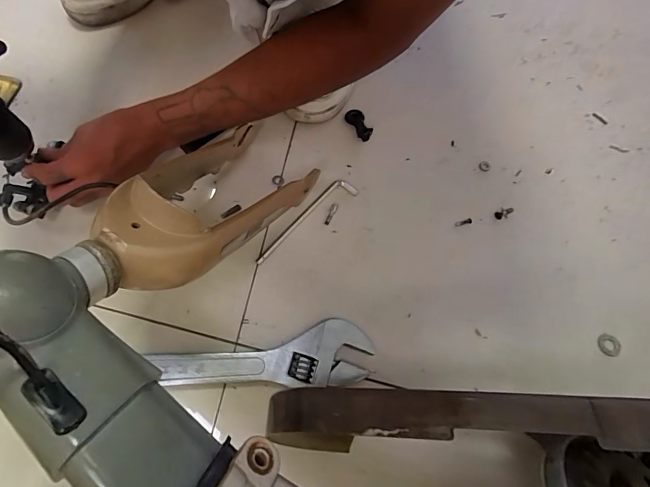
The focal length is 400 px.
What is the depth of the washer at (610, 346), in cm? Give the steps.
Edges: (597, 344), (621, 344)
True size ≈ 2.3 cm
Apparent size = 621 - 597 = 24 px
Distance from the camera = focal length × true size / apparent size = 400 × 2.3 / 24 = 38.3 cm
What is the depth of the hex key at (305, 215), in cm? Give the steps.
Edges: (256, 262), (357, 189)
True size ≈ 13.5 cm
Apparent size = √((357 - 256)² + (262 - 189)²) = 125 px
Distance from the camera = focal length × true size / apparent size = 400 × 13.5 / 125 = 43.2 cm
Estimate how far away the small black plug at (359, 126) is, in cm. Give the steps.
Edges: (347, 111), (369, 139)
True size ≈ 4.3 cm
Apparent size = √((369 - 347)² + (139 - 111)²) = 36 px
Distance from the camera = focal length × true size / apparent size = 400 × 4.3 / 36 = 47.8 cm
